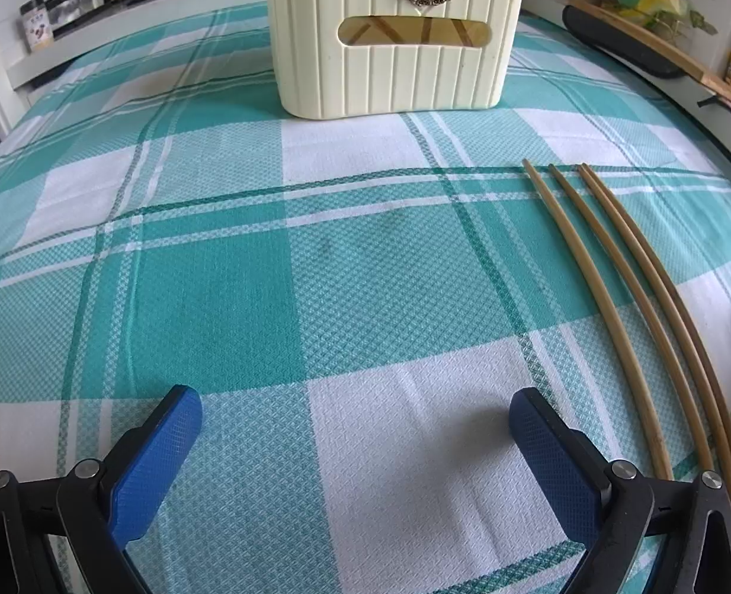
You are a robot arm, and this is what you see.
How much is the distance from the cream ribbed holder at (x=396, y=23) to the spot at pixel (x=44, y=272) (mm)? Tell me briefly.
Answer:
Roughly 235 mm in a straight line.
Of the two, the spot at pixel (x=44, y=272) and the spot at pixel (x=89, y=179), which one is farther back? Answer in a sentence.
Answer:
The more distant is the spot at pixel (x=89, y=179).
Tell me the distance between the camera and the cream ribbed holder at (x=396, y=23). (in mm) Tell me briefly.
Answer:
Somewhere near 164 mm.
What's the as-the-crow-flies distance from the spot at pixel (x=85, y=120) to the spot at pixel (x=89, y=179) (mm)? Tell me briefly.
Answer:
~130 mm
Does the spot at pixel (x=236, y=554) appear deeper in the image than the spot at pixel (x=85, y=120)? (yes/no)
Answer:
No.
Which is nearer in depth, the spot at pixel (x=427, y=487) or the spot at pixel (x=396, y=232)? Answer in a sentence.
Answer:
The closer one is the spot at pixel (x=427, y=487).
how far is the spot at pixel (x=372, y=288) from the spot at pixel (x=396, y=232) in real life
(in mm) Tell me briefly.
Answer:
Somewhere around 31 mm.
